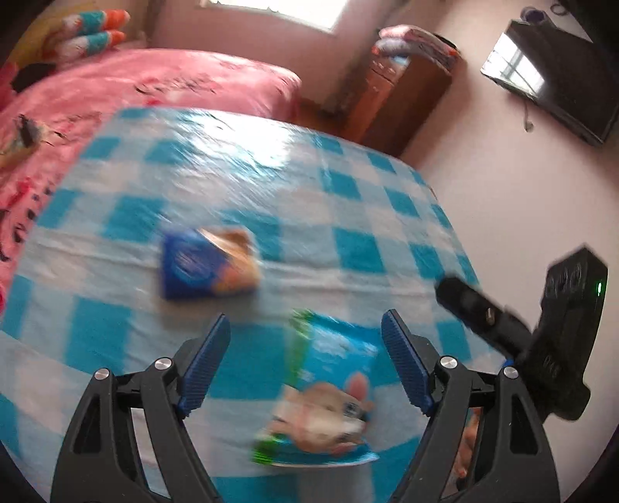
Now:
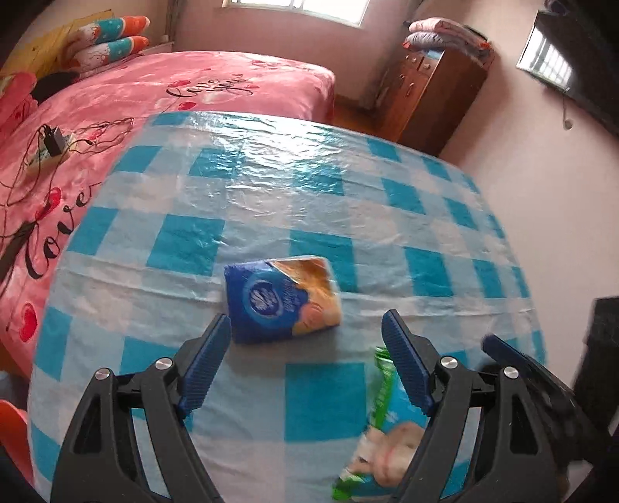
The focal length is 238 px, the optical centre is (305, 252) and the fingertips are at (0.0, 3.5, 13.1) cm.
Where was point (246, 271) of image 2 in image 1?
[179, 238]
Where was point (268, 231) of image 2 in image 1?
[206, 210]
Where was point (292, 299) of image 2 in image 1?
[215, 263]
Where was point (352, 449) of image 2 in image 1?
[270, 408]
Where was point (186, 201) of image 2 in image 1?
[138, 184]
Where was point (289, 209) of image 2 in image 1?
[227, 192]
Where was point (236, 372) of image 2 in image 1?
[165, 328]
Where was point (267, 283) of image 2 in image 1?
[196, 249]
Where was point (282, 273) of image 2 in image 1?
[208, 240]
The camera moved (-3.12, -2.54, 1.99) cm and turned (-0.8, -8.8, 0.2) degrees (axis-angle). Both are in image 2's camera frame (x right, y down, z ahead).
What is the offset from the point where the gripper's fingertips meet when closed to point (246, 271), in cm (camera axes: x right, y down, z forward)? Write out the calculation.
Same point in image 1: (179, 238)
Lens distortion: significant, but it mostly cancels in the depth
Corrected for the turn = (179, 238) rotated by (0.8, 8.8, -0.2) degrees = (222, 236)
Shift in y = 236 - 271 = -35 px
Pixels from centre = 236 - 252 = -16 px
Depth = (focal length · move down - pixels from centre · move ahead) / shift = (238 · (-2.54) - (-16) · 1.99) / (-35) = (-604.52 - (-31.84)) / (-35) = -572.68 / (-35) = 16.4 cm
Right of the camera = (x - centre x) · depth / focal length = (246 - 305) · 16.4 / 238 = -4.1 cm
Down from the camera = (y - centre y) · depth / focal length = (271 - 252) · 16.4 / 238 = 1.3 cm
From the fingertips = (right, down, depth) - fingertips = (-4.1, 1.3, 16.4) - (0.0, 3.5, 13.1) = (-4.1, -2.2, 3.3) cm
If I closed now, would that point be between the fingertips? no
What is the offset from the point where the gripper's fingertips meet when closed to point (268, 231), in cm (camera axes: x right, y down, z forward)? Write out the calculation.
Same point in image 1: (206, 210)
Lens distortion: too large to triangulate
Depth by eye ≈ 19.9 cm
Right of the camera = (x - centre x) · depth / focal length = (268 - 305) · 19.9 / 238 = -3.1 cm
Down from the camera = (y - centre y) · depth / focal length = (231 - 252) · 19.9 / 238 = -1.8 cm
From the fingertips = (right, down, depth) - fingertips = (-3.1, -1.8, 19.9) - (0.0, 3.5, 13.1) = (-3.1, -5.3, 6.8) cm
If I closed now, would that point be between the fingertips? no
